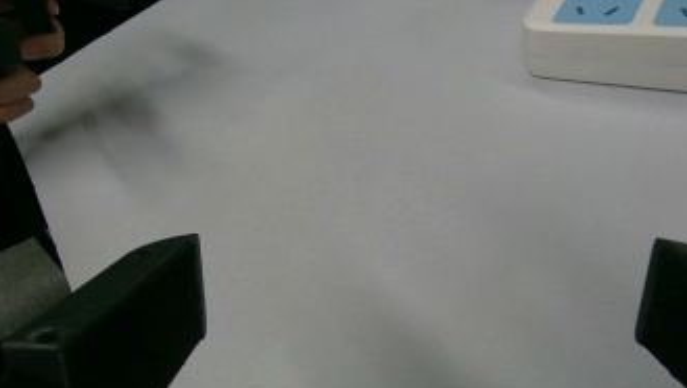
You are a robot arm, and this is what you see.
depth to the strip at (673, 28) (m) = 0.177
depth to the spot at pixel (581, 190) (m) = 0.178
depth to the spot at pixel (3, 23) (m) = 0.246
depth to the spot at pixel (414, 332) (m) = 0.167
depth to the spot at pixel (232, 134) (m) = 0.301
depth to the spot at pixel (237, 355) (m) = 0.190
